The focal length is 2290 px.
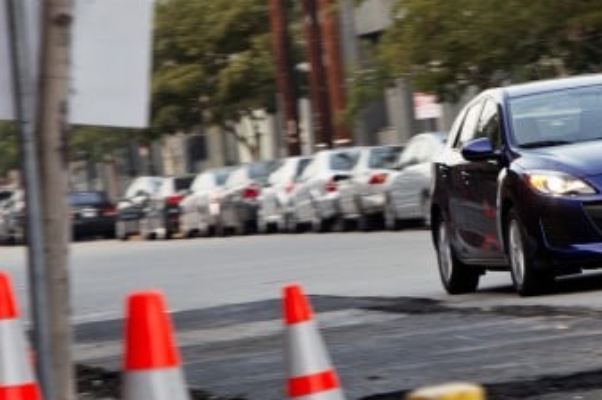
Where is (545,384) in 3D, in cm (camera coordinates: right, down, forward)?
(114, 86, 1071)

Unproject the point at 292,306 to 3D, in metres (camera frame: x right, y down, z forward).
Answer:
(-0.03, 0.34, 7.34)

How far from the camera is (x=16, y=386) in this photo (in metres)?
6.90

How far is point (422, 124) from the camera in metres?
53.3

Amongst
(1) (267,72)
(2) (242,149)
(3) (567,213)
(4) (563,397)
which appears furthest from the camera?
(2) (242,149)

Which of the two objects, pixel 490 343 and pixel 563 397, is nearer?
pixel 563 397

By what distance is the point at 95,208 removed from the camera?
2325 inches

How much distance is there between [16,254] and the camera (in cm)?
5309

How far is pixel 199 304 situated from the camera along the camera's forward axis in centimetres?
2092

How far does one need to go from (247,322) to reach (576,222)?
305 centimetres

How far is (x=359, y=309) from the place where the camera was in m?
17.2

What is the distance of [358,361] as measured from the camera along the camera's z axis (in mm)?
12927

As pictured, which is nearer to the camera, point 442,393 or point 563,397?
point 442,393

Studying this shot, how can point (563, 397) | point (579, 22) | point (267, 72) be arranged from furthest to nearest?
point (267, 72)
point (579, 22)
point (563, 397)

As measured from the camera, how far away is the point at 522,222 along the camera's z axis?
16279 mm

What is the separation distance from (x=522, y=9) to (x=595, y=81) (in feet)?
60.5

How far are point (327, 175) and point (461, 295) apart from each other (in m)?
22.5

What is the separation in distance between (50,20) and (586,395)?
11.6 ft

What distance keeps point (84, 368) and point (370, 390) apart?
4374 mm

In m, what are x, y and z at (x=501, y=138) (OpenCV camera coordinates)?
(1.50, -0.46, 17.12)

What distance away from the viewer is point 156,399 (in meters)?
5.50

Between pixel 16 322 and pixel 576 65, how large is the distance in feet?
95.9

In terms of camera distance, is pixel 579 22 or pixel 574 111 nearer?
pixel 574 111
